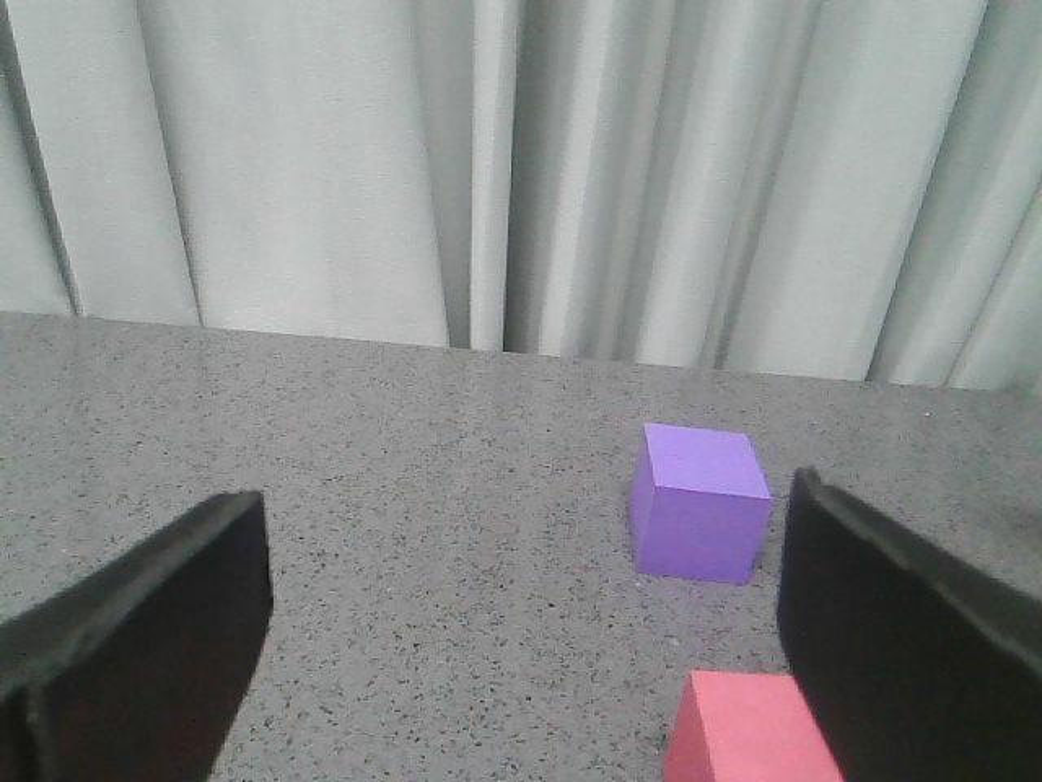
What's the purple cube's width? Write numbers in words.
eight centimetres

